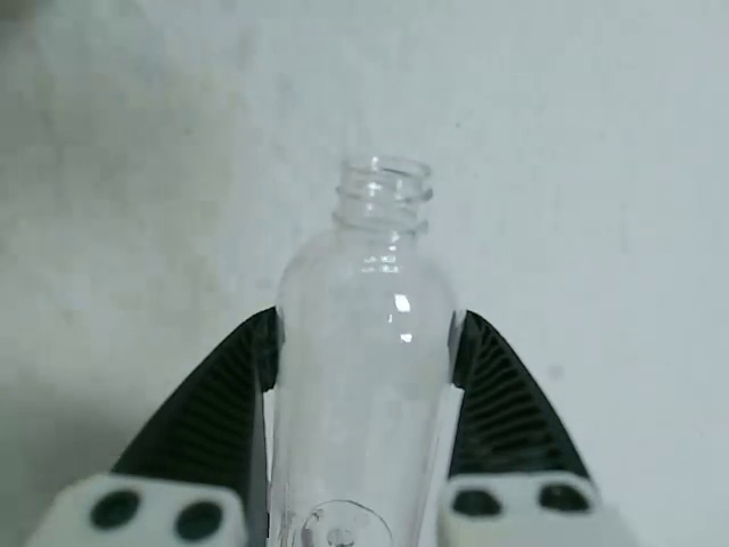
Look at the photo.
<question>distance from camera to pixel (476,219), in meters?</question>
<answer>roughly 0.249 m</answer>
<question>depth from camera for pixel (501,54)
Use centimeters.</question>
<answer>roughly 23.7 cm</answer>
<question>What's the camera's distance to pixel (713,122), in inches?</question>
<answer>roughly 10.2 in</answer>
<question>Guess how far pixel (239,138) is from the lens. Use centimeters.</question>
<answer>roughly 22.8 cm</answer>
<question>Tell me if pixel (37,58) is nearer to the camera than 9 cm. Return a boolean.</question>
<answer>false</answer>
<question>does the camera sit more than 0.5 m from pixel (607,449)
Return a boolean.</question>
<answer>false</answer>
